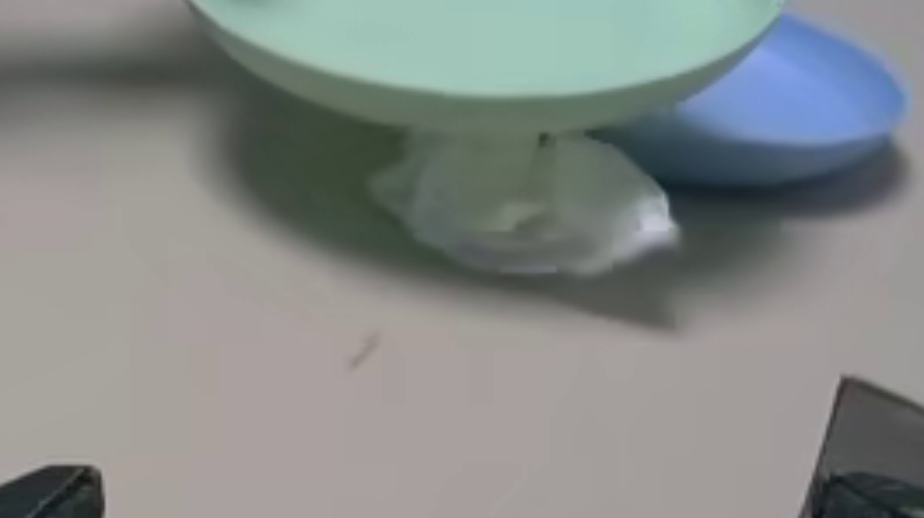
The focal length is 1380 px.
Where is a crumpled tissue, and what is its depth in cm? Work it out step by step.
Pixel: (523, 201)
Edge pixels: (383, 204), (666, 204)
Apparent size = 666 - 383 = 283 px
True size: about 8.5 cm
Depth = focal length * true size / apparent size = 1380 * 8.5 / 283 = 41.4 cm
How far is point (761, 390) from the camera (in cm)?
35.8
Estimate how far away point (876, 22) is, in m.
0.676
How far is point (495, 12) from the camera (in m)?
0.440
